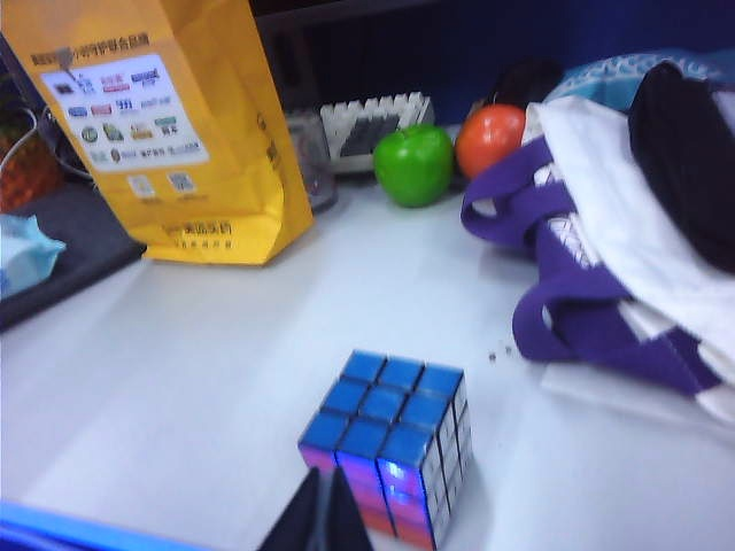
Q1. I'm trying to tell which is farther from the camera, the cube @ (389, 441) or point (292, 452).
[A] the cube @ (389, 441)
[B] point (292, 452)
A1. B

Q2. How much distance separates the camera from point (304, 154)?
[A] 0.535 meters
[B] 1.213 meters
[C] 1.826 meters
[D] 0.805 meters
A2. A

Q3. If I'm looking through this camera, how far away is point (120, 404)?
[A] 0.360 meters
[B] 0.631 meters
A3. A

